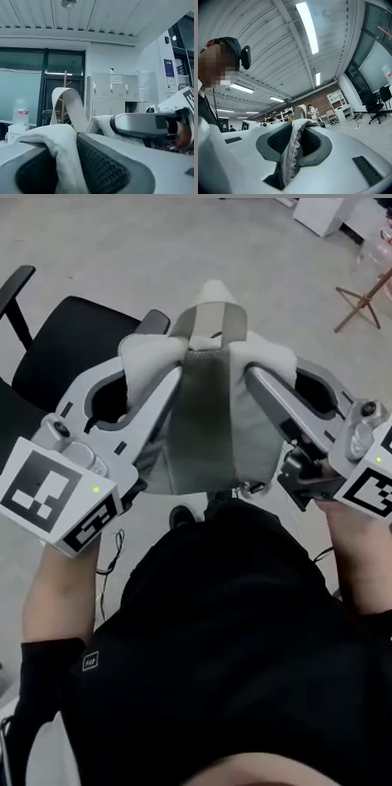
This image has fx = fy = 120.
The depth of the fabric at pixel (71, 178) is 0.3 ft.
The vector from the fabric at pixel (71, 178) to the spot at (154, 23) has a length of 9.6 ft.
The distance between the camera and the spot at (132, 162) comes out to 0.3 ft.
Of the spot at (1, 46) and the spot at (165, 1), the shallower in depth is the spot at (165, 1).
